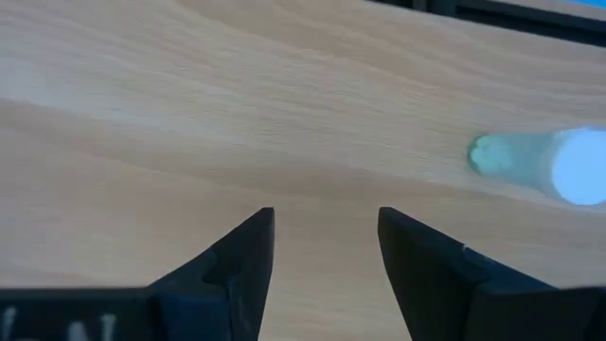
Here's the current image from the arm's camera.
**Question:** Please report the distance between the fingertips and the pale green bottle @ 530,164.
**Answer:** 8.1cm.

